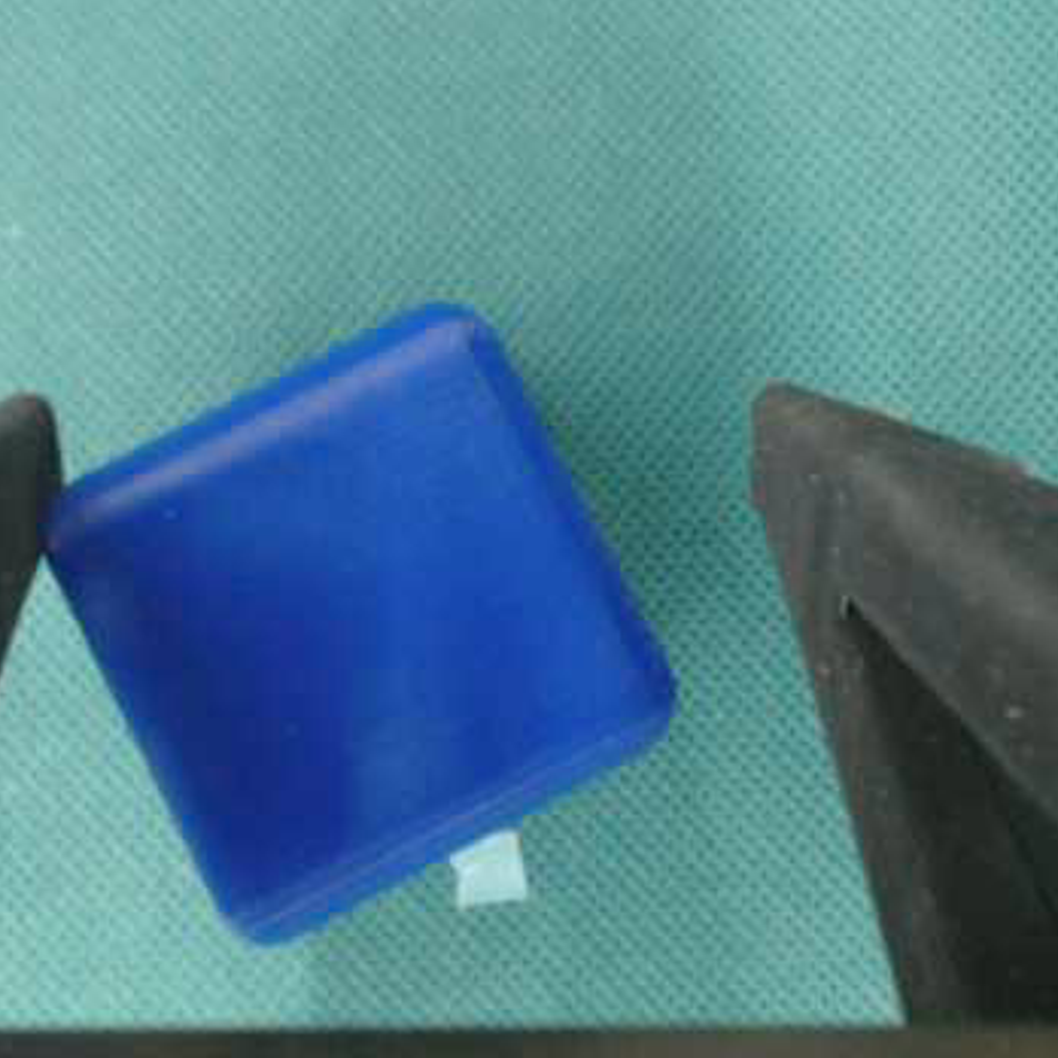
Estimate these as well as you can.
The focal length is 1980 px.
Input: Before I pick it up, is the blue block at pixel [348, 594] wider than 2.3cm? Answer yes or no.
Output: Yes
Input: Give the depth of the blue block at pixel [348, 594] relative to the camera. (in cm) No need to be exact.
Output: Approximately 15cm.
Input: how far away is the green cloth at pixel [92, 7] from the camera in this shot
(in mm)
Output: That's 192mm.
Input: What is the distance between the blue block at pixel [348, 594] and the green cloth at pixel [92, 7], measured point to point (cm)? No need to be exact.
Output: I get 7cm.
